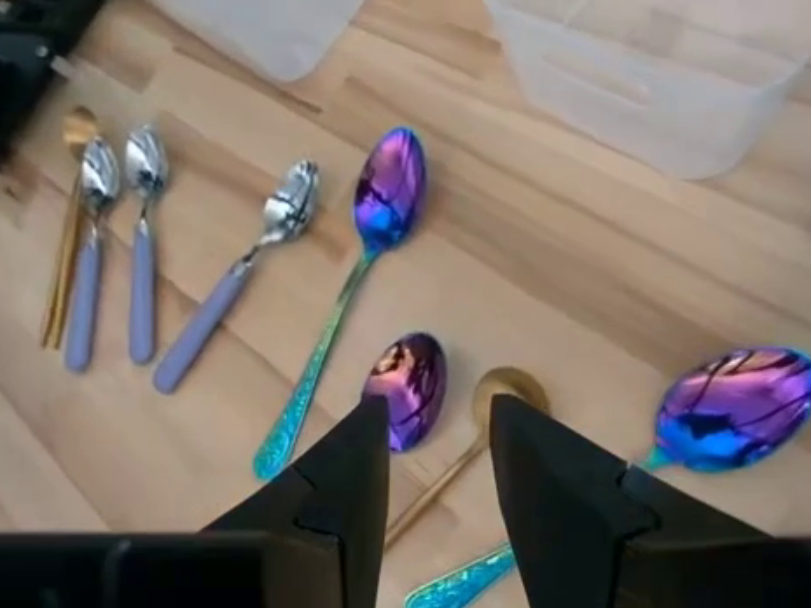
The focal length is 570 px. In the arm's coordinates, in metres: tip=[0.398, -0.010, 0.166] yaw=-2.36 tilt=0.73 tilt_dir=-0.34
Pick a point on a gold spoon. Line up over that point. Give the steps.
Gold spoon: pixel (76, 130)
Where the gripper would land: (554, 454)
Error right in the picture ≈ -0.313 m
Error up in the picture ≈ 0.230 m
Picture right, in the arm's axes = (cos(yaw), sin(yaw)) = (cos(-2.36), sin(-2.36)) = (-0.710, -0.704)
Picture up, in the arm's axes = (-sin(yaw), cos(yaw)) = (0.704, -0.710)
Move = error right × picture right + error up × picture up = -0.313 × (-0.710, -0.704) + 0.230 × (0.704, -0.710) = (0.384, 0.057) m
Target = tip + move = (0.398, -0.010) + (0.384, 0.057) = (0.782, 0.047) m
Length of the move = √(0.384² + 0.057²) = 0.388 m
Lined up before moving (within 0.02 m)? 0.388 ≥ 0.02, so no
